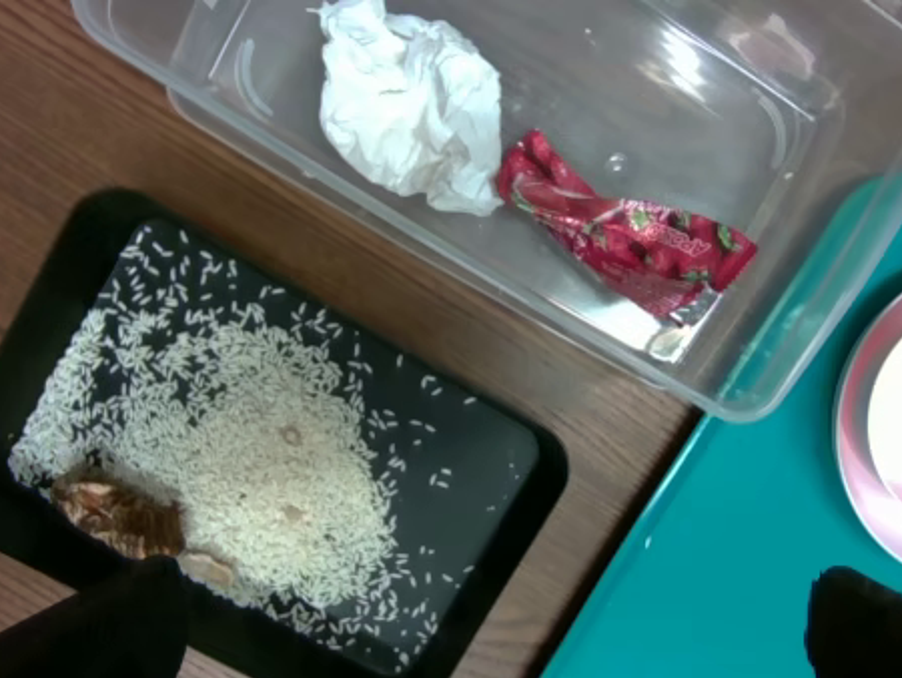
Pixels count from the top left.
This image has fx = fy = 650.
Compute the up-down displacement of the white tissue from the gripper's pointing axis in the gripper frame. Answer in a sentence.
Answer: Shift 2.2 inches up to line up.
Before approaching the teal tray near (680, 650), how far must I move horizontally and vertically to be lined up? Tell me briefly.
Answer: 4.1 inches right and 9.7 inches down, roughly.
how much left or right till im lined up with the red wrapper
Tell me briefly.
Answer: Just about 3.0 inches right.
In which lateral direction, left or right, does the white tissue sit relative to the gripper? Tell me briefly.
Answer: From what I can see, left.
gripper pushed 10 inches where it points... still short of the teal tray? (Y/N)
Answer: N
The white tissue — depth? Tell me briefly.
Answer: Estimated at 12.0 inches.
